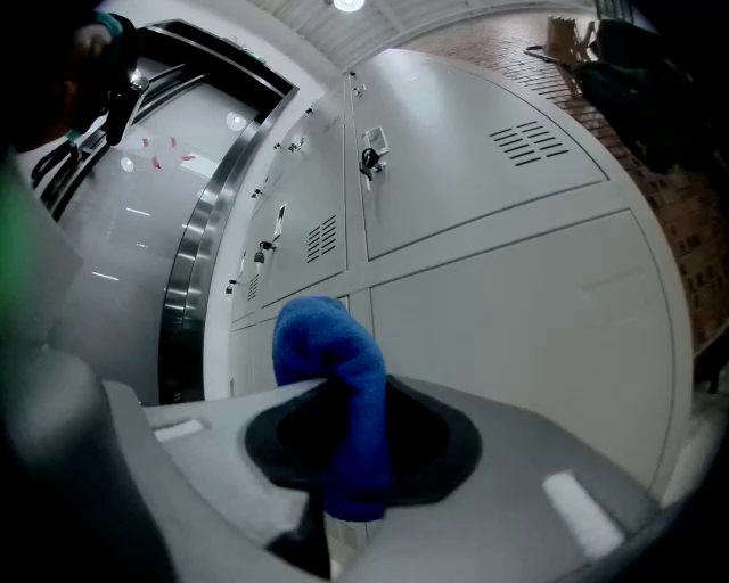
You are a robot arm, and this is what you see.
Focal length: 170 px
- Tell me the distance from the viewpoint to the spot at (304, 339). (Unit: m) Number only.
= 0.09
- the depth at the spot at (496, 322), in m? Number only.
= 0.10
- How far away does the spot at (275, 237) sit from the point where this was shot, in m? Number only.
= 0.39
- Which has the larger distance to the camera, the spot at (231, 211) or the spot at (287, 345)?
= spot at (231, 211)
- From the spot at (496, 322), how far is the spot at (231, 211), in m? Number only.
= 0.96
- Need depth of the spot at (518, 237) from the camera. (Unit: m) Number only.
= 0.10
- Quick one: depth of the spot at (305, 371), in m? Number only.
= 0.09
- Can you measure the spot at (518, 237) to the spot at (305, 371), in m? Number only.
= 0.18
